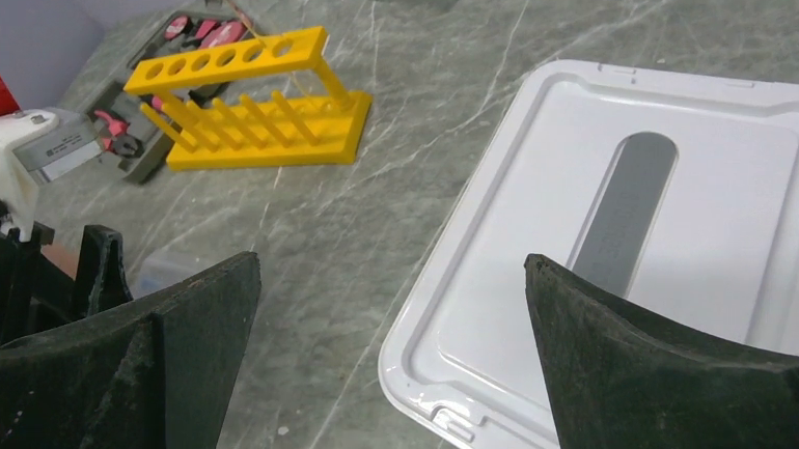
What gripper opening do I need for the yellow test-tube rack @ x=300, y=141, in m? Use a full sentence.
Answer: The yellow test-tube rack @ x=300, y=141 is roughly 0.119m across.
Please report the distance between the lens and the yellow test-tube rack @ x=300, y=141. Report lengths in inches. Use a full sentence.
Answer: The depth of the yellow test-tube rack @ x=300, y=141 is 16.8in.
